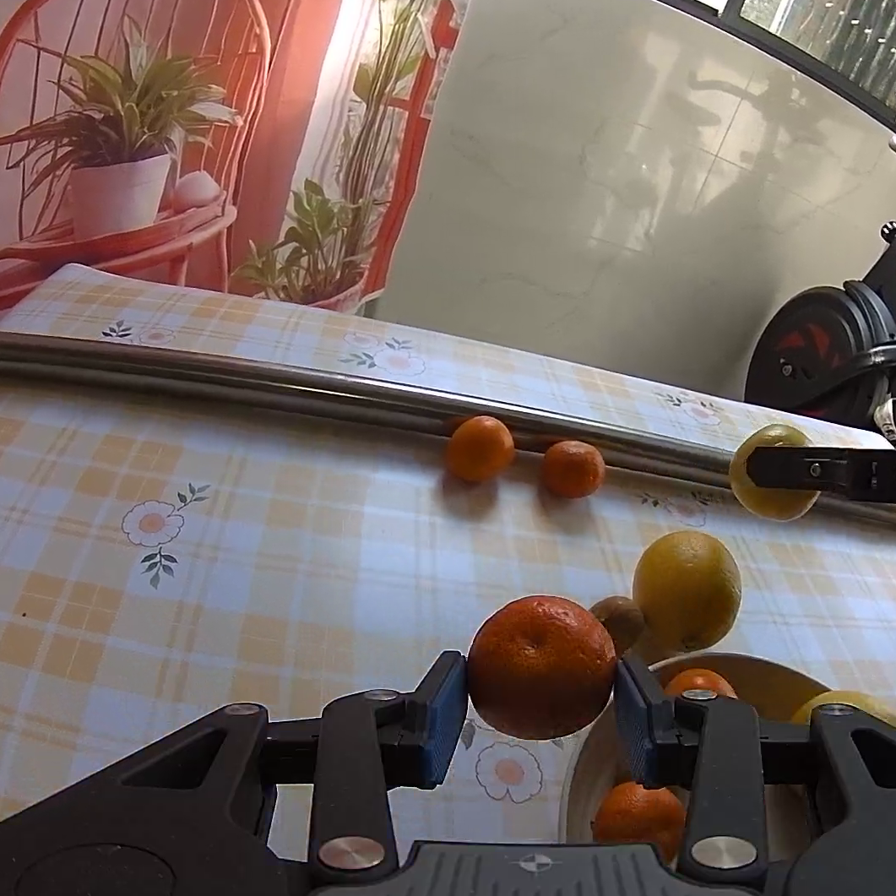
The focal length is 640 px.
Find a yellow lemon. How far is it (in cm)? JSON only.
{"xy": [686, 581], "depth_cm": 28.6}
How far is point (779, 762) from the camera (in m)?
0.089
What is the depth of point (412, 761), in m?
0.094
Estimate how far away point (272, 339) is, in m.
0.411
